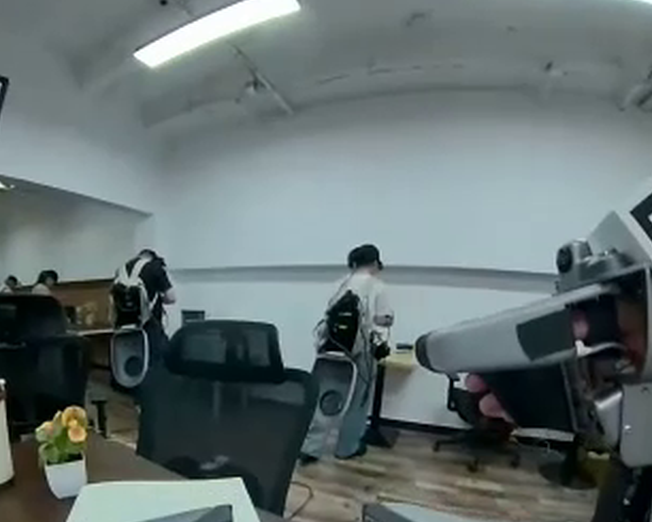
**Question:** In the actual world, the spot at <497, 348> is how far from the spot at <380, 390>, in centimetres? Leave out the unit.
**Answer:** 266.7

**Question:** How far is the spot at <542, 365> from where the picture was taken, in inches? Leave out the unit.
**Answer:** 5.4

